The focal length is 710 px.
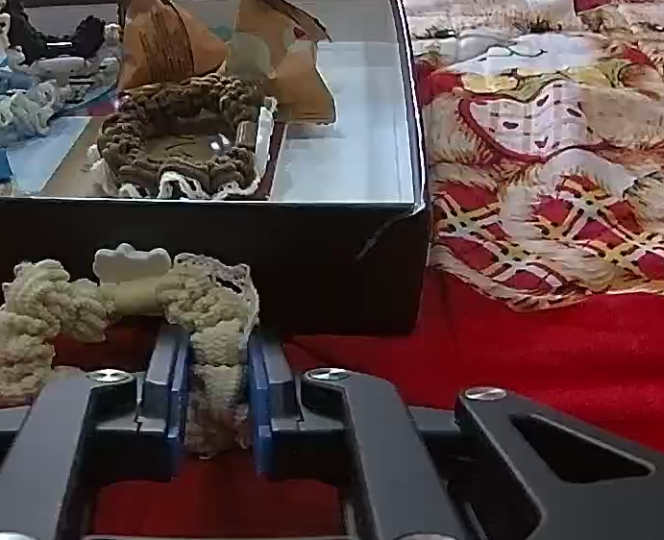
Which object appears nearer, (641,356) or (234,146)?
(641,356)

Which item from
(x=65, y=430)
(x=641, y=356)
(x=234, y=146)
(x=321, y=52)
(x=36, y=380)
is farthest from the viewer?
(x=321, y=52)

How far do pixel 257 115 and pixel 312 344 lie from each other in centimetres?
9.6

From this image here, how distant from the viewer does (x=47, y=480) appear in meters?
0.066

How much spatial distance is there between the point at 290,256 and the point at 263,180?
6.7 cm

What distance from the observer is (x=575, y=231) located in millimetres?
225

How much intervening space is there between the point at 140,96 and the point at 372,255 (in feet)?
0.439

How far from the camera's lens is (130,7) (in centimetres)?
28.2

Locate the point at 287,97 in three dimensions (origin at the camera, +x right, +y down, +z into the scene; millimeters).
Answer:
(-16, -66, 267)

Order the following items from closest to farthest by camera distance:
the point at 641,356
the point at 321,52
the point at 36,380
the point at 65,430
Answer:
the point at 65,430 < the point at 36,380 < the point at 641,356 < the point at 321,52

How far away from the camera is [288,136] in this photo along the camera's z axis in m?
0.267

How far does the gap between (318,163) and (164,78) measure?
0.089m

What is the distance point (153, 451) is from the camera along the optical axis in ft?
0.296

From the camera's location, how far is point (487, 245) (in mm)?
225

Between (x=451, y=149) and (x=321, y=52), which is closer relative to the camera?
(x=451, y=149)

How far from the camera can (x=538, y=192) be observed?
9.63 inches

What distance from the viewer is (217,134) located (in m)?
0.244

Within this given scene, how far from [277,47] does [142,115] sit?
2.26 inches

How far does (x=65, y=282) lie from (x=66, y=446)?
8.2cm

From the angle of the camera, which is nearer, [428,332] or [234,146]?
[428,332]

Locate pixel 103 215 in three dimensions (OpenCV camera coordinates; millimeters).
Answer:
(-56, -13, 171)

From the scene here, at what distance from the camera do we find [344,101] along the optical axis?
0.288m

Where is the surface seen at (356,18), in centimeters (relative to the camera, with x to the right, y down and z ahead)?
(1.4, -12.4, 34.2)
